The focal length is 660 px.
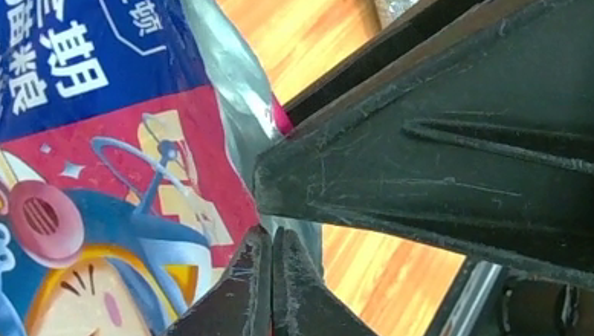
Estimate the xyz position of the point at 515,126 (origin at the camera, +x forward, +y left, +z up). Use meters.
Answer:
(0.132, -0.043, 0.008)

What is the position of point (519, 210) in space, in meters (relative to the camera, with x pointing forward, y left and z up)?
(0.141, -0.047, -0.009)

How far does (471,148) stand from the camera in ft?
0.44

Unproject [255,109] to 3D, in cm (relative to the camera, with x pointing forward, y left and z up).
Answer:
(14.7, 0.9, 1.3)

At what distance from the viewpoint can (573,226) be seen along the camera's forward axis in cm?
14.2

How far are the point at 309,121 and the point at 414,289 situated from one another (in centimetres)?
47.1

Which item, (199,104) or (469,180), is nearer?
(469,180)

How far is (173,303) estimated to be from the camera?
0.658 feet

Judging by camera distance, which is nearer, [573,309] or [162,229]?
[162,229]

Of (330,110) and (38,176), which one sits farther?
(38,176)

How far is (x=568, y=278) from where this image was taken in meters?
0.14

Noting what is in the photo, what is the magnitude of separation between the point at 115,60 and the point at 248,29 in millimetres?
331

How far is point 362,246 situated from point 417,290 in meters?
0.08

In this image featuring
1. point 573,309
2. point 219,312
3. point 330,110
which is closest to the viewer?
point 219,312

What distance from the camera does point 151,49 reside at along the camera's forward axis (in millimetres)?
172

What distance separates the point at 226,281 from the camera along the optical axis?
11.1cm

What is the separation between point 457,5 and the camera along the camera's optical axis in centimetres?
14.5

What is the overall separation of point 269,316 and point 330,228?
0.44m

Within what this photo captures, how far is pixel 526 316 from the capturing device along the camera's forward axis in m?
0.62

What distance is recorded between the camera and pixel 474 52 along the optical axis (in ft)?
0.41

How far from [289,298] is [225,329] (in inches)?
0.61

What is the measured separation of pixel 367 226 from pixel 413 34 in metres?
0.04

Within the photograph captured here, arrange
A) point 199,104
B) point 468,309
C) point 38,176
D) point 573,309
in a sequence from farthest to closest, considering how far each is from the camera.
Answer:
point 468,309 → point 573,309 → point 38,176 → point 199,104
